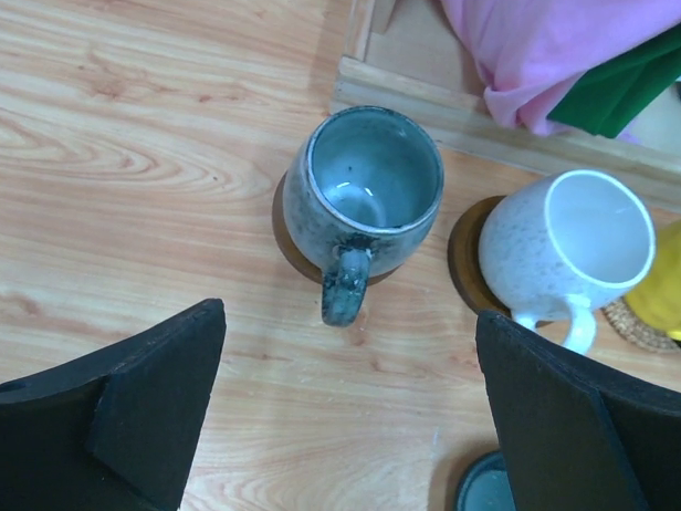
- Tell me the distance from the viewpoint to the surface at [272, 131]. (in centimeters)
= 34.3
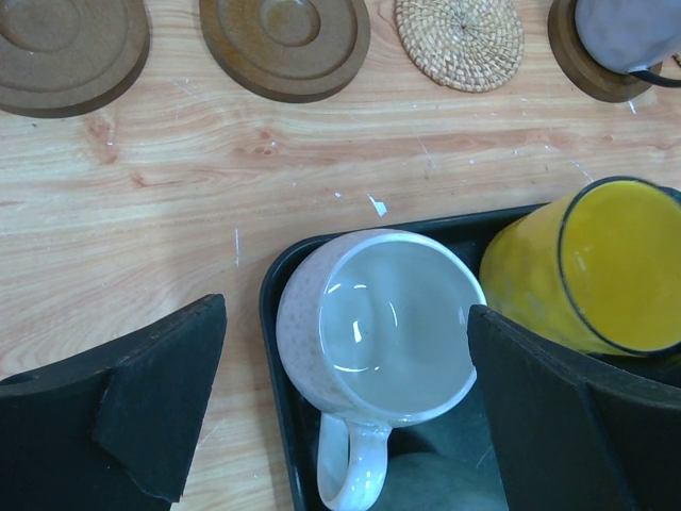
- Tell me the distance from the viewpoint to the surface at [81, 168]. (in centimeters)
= 22.7
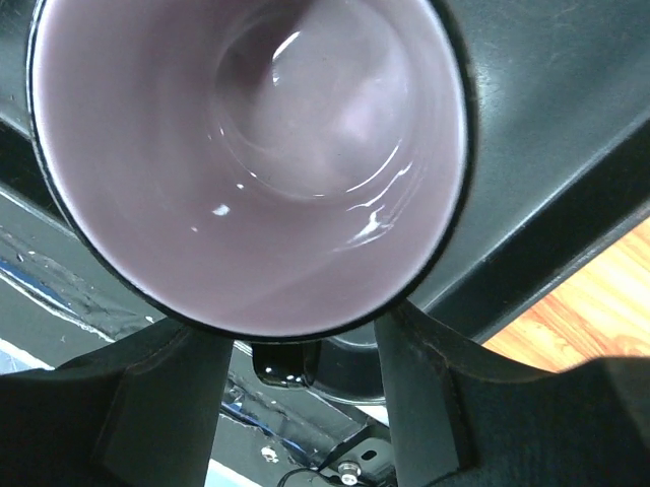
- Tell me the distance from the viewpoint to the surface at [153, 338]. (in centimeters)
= 9.0
